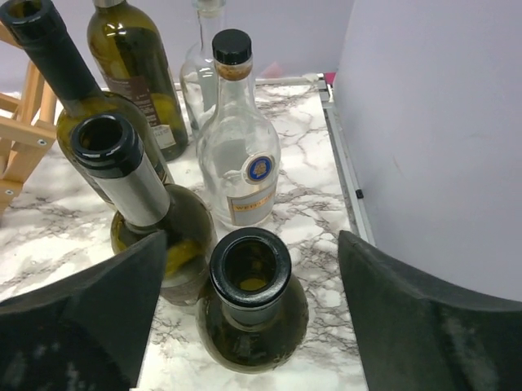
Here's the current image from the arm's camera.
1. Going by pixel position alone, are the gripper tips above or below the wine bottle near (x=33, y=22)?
below
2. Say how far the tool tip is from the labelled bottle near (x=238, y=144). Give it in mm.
161 millimeters
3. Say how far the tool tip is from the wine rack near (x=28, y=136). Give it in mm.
265 millimeters
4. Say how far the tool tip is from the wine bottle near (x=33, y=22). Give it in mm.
172 millimeters
